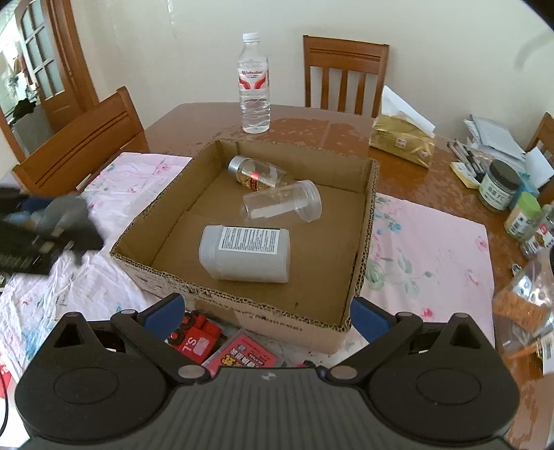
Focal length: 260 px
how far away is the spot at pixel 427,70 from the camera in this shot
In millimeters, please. ~813 mm
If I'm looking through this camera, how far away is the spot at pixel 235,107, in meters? ~0.626 m
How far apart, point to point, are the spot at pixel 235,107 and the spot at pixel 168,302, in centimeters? ~64.0 cm
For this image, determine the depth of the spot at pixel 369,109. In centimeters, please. ~103.0 cm
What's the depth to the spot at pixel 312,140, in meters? ~0.493 m
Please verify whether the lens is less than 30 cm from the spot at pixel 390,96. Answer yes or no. no
